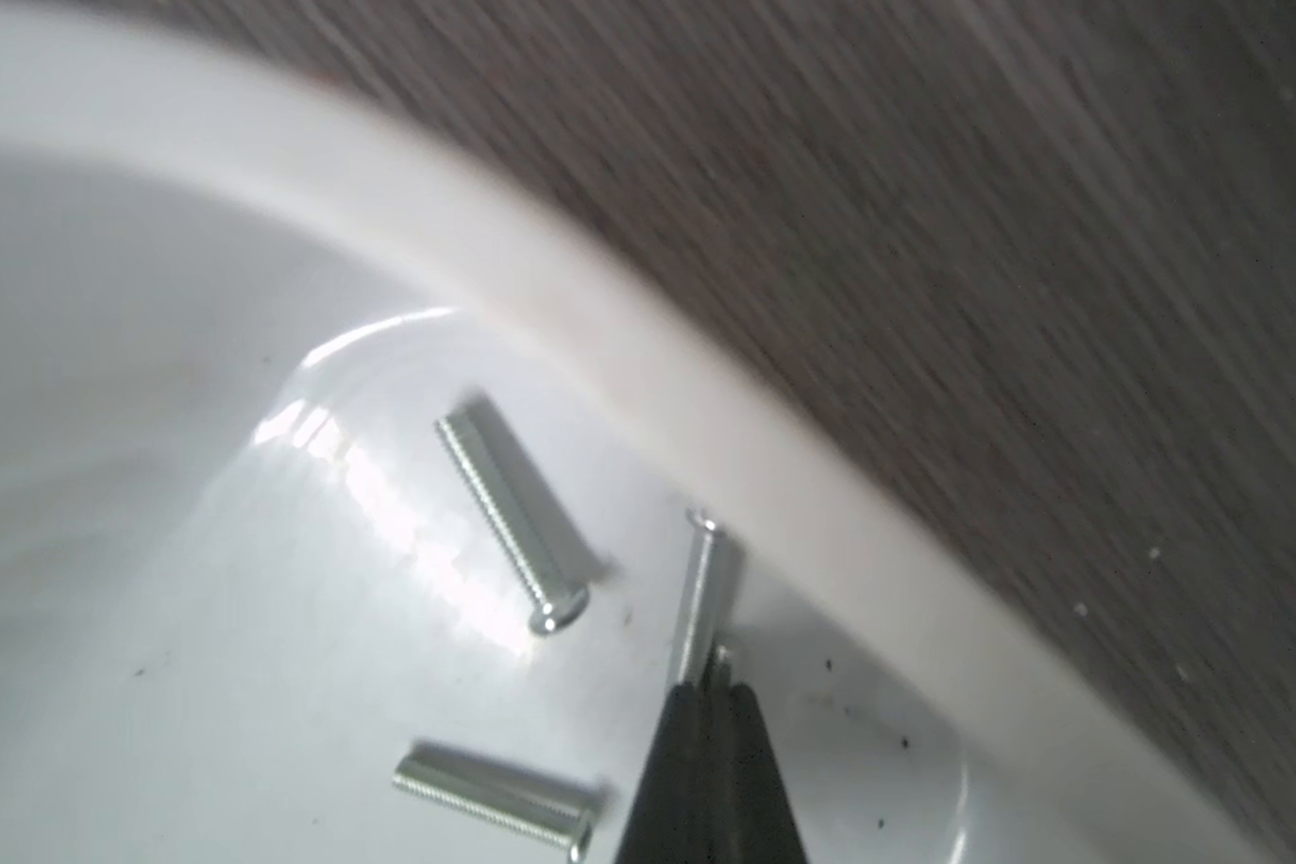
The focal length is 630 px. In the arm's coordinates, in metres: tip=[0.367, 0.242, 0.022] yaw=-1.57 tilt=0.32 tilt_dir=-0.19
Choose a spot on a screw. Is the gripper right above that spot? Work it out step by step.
Screw: at (558, 599)
Spot straight below the gripper: (728, 695)
Offset right in the picture ≈ -0.025 m
Offset up in the picture ≈ 0.017 m
Picture right, in the arm's axes = (cos(yaw), sin(yaw)) = (cos(-1.57), sin(-1.57)) = (0.001, -1.000)
Picture up, in the arm's axes = (-sin(yaw), cos(yaw)) = (1.000, 0.001)
Move = offset right × picture right + offset up × picture up = -0.025 × (0.001, -1.000) + 0.017 × (1.000, 0.001) = (0.017, 0.025) m
Goal = tip + move = (0.367, 0.242) + (0.017, 0.025) = (0.384, 0.267) m
Length of the move = √(0.017² + 0.025²) = 0.030 m
Lined up (within 0.02 m)? 0.030 ≥ 0.02, so no
